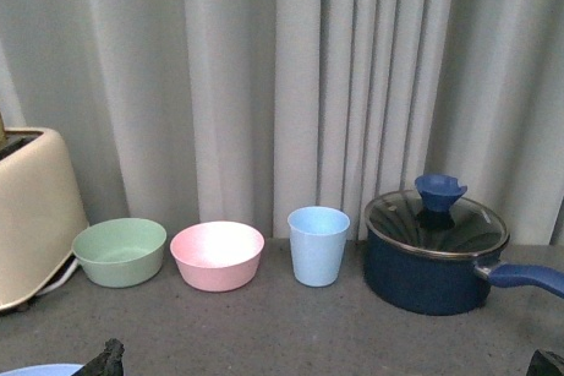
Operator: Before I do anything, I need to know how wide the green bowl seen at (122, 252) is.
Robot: Roughly 4.5 inches.
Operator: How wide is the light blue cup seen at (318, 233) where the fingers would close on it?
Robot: About 2.5 inches, judging by the image.
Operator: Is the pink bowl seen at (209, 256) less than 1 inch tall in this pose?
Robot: Nope.
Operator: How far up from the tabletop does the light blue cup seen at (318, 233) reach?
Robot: It's 3.2 inches tall.
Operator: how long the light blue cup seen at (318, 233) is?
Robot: I make the light blue cup seen at (318, 233) about 4.0 inches.
